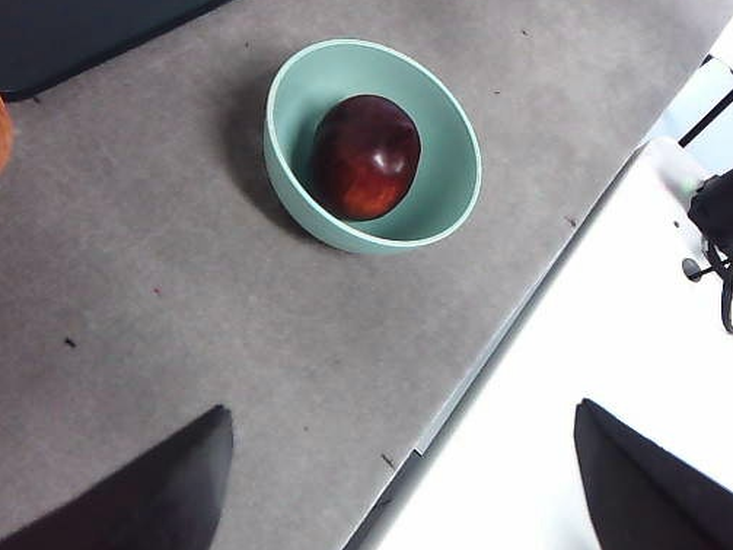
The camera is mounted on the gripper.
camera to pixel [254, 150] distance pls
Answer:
37.2 cm
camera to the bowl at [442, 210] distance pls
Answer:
36.7 cm
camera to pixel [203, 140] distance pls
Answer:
36.1 cm
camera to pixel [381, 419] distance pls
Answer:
34.7 cm
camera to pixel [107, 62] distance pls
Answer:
35.3 cm
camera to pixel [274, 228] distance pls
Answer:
36.1 cm
